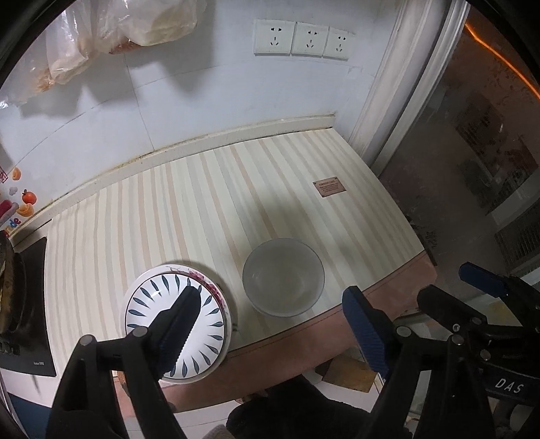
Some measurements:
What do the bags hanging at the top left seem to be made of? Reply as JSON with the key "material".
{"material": "plastic"}
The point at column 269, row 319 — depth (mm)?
345 millimetres
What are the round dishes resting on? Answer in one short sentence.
They are resting on a light table with thin stripes.
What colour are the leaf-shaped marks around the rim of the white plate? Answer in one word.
Blue
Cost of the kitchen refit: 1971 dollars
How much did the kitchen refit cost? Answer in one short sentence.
The kitchen refit cost 1971 dollars.
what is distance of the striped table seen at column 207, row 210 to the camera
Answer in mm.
447 millimetres
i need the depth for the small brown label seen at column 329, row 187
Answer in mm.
515 millimetres
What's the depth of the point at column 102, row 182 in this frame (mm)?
438 millimetres
